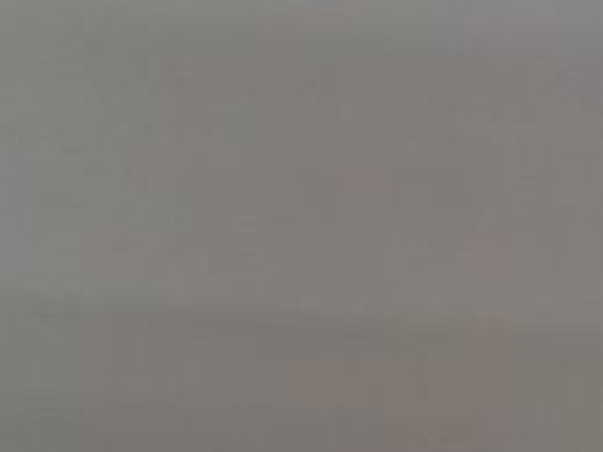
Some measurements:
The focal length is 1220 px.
### What distance is pixel (550, 49) from the camera at in centimeters? Just the number.
56.9

### Measure the straight-line distance from pixel (574, 329) to pixel (418, 41). Answer in centimeters. Just the number.
17.9

### How far is pixel (316, 203) from where the picture was taken in centimeters? Just the number.
62.9

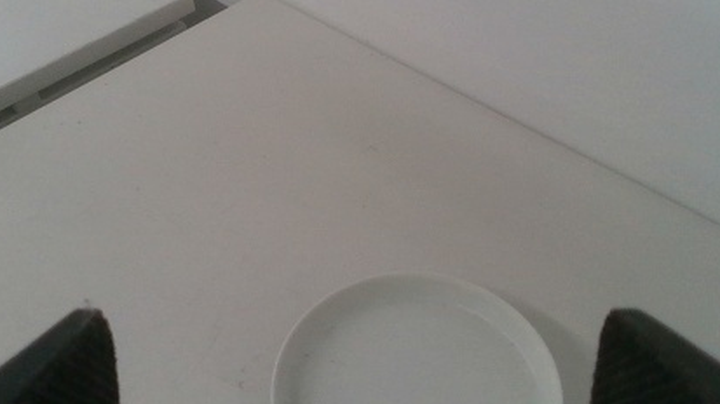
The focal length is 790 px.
### What distance is pixel (492, 218) from the camera at in centimeters? Just the number.
64.4

### Measure the straight-line distance from pixel (258, 371) to pixel (703, 256). Answer in centimeters. Just the number.
34.1

### How far is pixel (342, 375) from where the picture was taken in centimeters? Just the number.
54.5

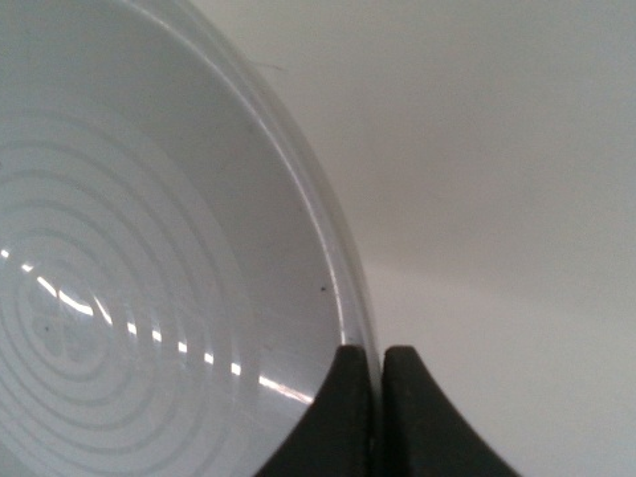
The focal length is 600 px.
### What distance is pixel (231, 293) from the camera at in centimeters? Just the number.
14.5

### Measure the straight-line distance from pixel (549, 308) to pixel (231, 293). Answer in centimeters. Just the number.
12.5

### How far is pixel (176, 210) from where the picture was taken in centimeters? Just the number.
14.3

